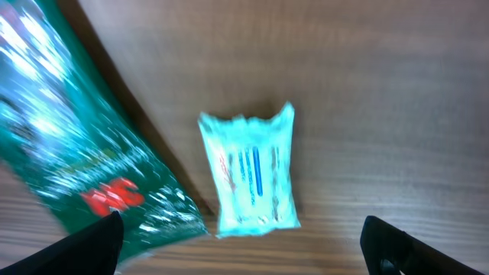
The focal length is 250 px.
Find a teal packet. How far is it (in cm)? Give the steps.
Pixel: (247, 143)
Edges: (213, 176), (289, 167)
Size in the image = √((289 − 213)² + (176 − 167)²) = 77 px
Real size ≈ 6.5 cm
Depth = focal length × real size / size in the image = 250 × 6.5 / 77 = 21.1 cm
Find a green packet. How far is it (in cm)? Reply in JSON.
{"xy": [85, 163], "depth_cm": 21.4}
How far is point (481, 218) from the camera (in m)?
0.268
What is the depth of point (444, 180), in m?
0.249
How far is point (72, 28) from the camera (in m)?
0.190
